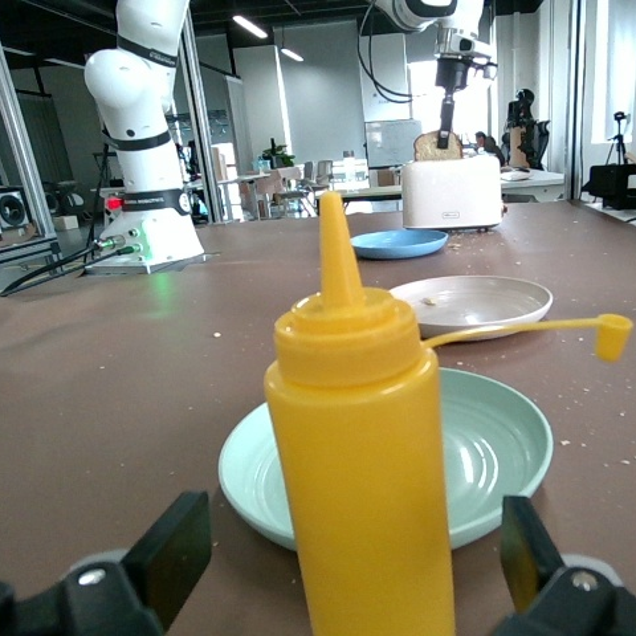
the bottle at [359, 464] vertical misalignment, end effector frame: up by 29 mm
the green plate at [497, 457] along-axis offset from the fingertips: 145 mm
hand lateral shift for the green plate at [497, 457]: right by 75 mm
